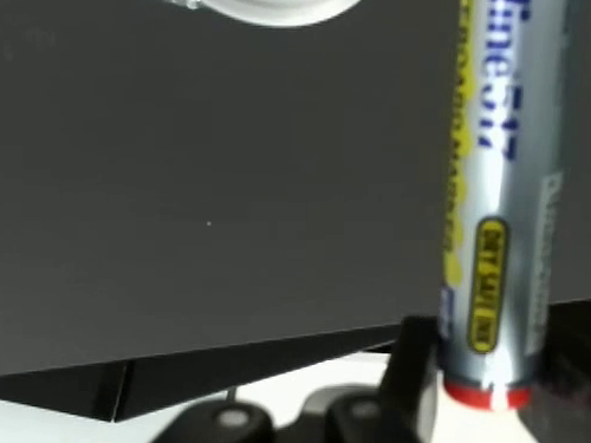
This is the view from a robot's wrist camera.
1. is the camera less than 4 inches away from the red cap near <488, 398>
No
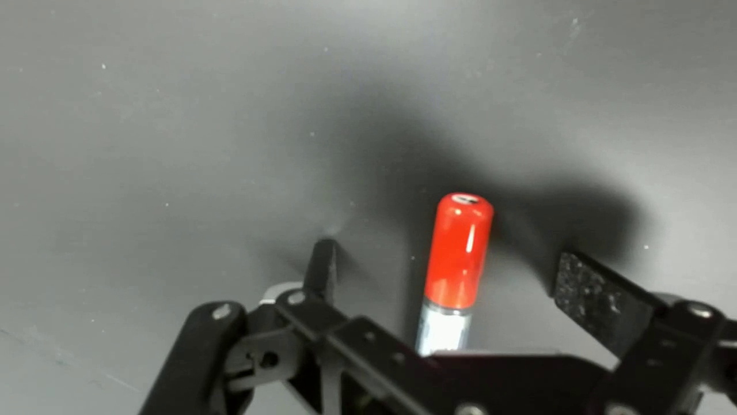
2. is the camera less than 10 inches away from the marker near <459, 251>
Yes
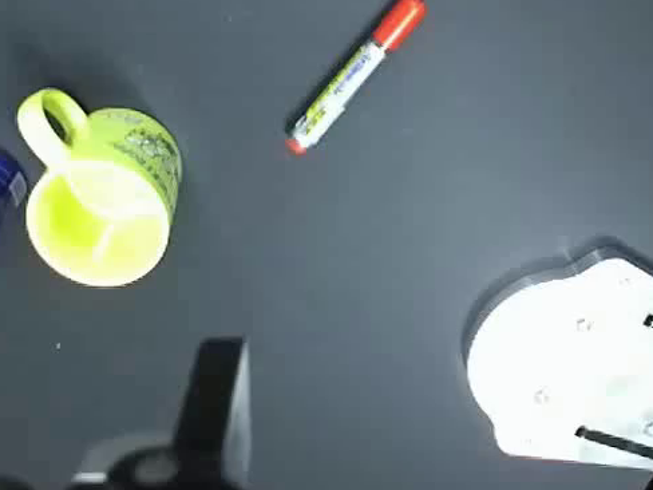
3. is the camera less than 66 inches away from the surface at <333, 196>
Yes
